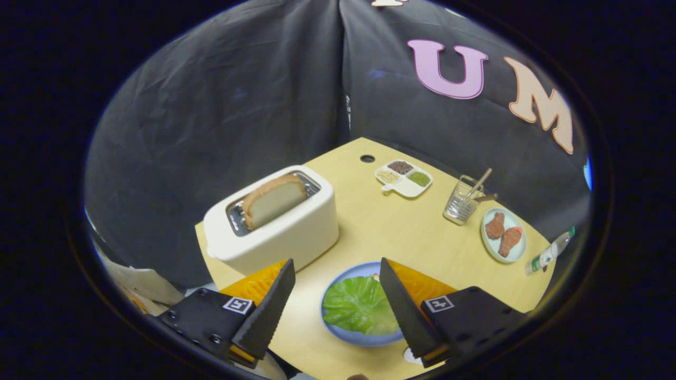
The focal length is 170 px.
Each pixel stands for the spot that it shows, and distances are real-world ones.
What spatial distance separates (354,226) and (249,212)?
27.3cm

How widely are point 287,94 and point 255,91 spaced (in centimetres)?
13.9

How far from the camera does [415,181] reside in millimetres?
503

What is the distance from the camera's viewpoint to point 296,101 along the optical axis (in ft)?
2.015

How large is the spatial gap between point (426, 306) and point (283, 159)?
2.629 feet

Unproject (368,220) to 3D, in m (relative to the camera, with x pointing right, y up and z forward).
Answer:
(0.066, -0.067, 0.423)

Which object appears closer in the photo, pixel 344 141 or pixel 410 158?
pixel 410 158

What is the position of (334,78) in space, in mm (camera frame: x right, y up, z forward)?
(-38, 625, 615)

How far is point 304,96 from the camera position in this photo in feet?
2.030

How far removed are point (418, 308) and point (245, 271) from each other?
241mm

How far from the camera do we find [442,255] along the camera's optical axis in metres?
0.332

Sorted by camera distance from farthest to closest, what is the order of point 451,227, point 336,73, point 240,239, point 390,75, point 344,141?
point 344,141 > point 336,73 > point 390,75 > point 451,227 > point 240,239

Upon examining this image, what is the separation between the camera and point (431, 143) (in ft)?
1.963

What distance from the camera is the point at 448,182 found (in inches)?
20.20

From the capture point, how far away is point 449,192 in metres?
0.476

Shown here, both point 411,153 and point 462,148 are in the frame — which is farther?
point 411,153

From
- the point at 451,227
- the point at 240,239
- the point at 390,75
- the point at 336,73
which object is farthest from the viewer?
the point at 336,73

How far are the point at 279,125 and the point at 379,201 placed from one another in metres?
0.544

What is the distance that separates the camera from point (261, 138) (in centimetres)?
61.9

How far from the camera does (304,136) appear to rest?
29.57 inches

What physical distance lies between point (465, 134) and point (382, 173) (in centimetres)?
35.8

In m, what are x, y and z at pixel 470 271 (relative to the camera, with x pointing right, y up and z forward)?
(0.303, -0.200, 0.287)
